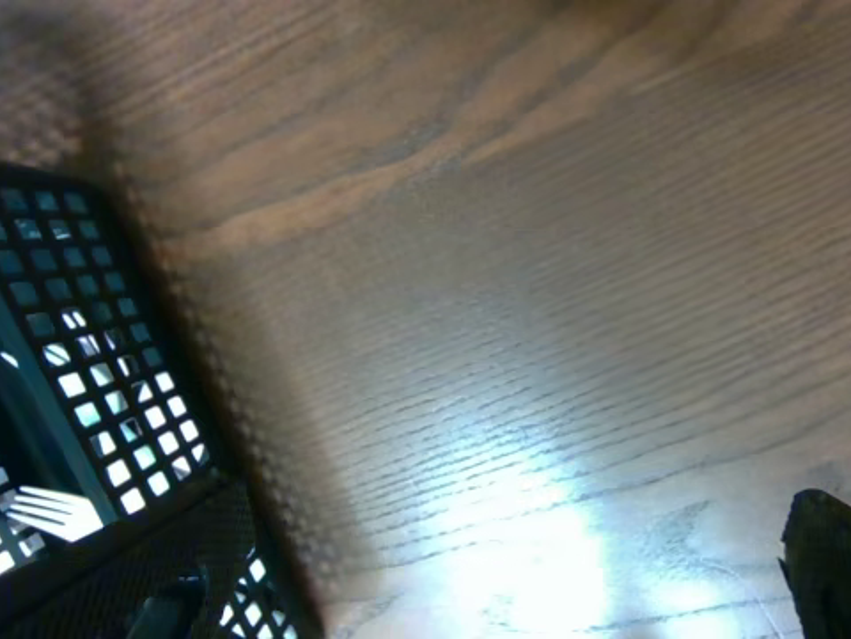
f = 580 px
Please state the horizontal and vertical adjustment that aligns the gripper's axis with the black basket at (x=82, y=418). Shift 0.157 metres left and 0.048 metres down.
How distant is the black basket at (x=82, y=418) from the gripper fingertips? About 0.192 metres from the black basket.
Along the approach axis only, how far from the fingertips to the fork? 0.139 metres along the approach axis.
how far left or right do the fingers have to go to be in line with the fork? Approximately 0.222 metres left.
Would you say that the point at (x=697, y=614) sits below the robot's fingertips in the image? Yes.
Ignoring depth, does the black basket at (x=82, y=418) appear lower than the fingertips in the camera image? No.
